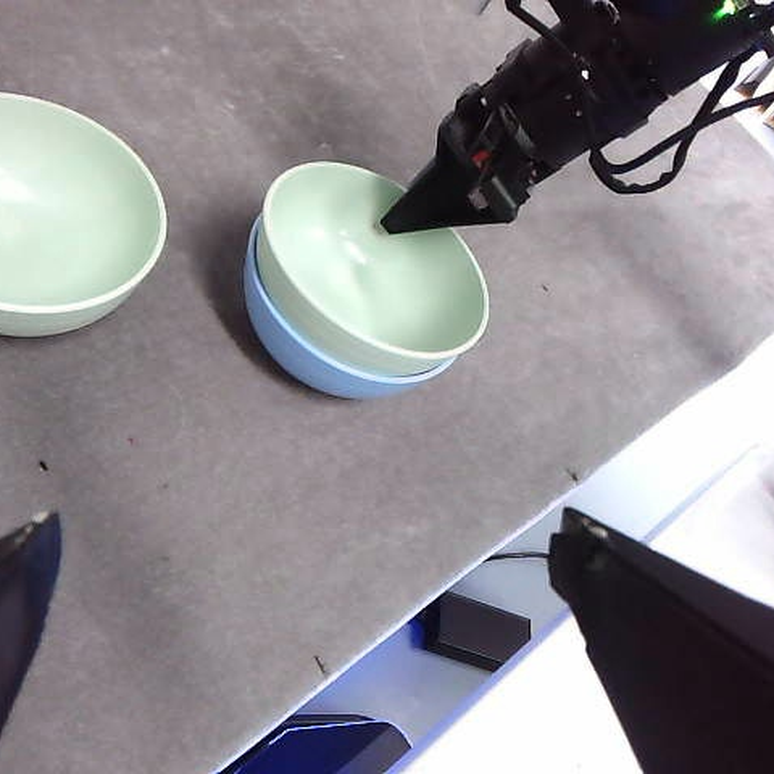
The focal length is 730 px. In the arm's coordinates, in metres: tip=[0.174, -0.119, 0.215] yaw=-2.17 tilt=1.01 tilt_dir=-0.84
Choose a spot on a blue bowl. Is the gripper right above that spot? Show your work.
Blue bowl: at (323, 363)
Spot straight below the gripper: (126, 738)
Error right in the picture ≈ 0.069 m
Error up in the picture ≈ 0.171 m
Picture right, in the arm's axes = (cos(yaw), sin(yaw)) = (cos(-2.17), sin(-2.17)) = (-0.564, -0.826)
Picture up, in the arm's axes = (-sin(yaw), cos(yaw)) = (0.826, -0.564)
Move = error right · picture right + error up · picture up = 0.069 · (-0.564, -0.826) + 0.171 · (0.826, -0.564) = (0.102, -0.153) m
Target = tip + move = (0.174, -0.119) + (0.102, -0.153) = (0.276, -0.272) m
Distance to move = √(0.102² + (-0.153)²) = 0.184 m
Lined up (within 0.02 m)? 0.184 ≥ 0.02, so no
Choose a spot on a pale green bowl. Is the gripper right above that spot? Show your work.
Pale green bowl: at (371, 282)
Spot straight below the gripper: (126, 738)
Error right in the picture ≈ 0.116 m
Error up in the picture ≈ 0.270 m
Picture right, in the arm's axes = (cos(yaw), sin(yaw)) = (cos(-2.17), sin(-2.17)) = (-0.564, -0.826)
Picture up, in the arm's axes = (-sin(yaw), cos(yaw)) = (0.826, -0.564)
Move = error right · picture right + error up · picture up = 0.116 · (-0.564, -0.826) + 0.270 · (0.826, -0.564) = (0.158, -0.248) m
Target = tip + move = (0.174, -0.119) + (0.158, -0.248) = (0.332, -0.367) m
Distance to move = √(0.158² + (-0.248)²) = 0.294 m
Lined up (within 0.02 m)? 0.294 ≥ 0.02, so no
